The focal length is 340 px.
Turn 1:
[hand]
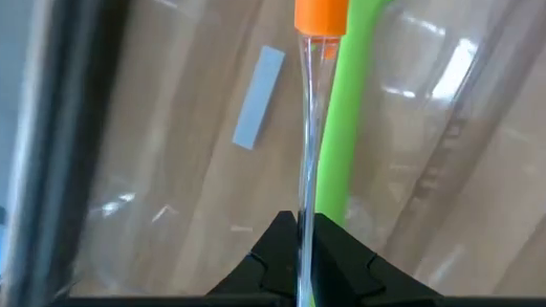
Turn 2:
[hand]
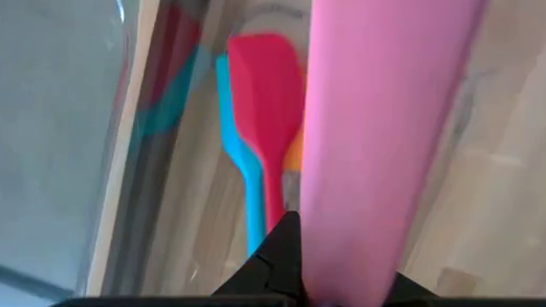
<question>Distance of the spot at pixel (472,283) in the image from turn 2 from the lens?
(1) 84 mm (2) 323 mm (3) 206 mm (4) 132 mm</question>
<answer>(3) 206 mm</answer>
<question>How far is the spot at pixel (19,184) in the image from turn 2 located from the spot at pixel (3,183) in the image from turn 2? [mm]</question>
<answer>13 mm.</answer>
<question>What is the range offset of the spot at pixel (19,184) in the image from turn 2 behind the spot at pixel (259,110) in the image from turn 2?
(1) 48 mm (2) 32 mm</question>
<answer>(1) 48 mm</answer>
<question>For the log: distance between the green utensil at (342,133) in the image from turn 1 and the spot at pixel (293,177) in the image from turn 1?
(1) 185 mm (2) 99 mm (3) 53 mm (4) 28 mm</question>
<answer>(4) 28 mm</answer>
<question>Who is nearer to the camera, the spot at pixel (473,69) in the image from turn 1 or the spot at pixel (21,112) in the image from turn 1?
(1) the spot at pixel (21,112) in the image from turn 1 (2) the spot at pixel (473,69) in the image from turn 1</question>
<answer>(2) the spot at pixel (473,69) in the image from turn 1</answer>
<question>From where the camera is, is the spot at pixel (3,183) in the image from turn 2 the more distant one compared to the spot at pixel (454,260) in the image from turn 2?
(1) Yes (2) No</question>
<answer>(1) Yes</answer>
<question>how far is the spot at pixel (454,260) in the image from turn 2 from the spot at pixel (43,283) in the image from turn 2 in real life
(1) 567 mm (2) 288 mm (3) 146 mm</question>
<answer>(2) 288 mm</answer>
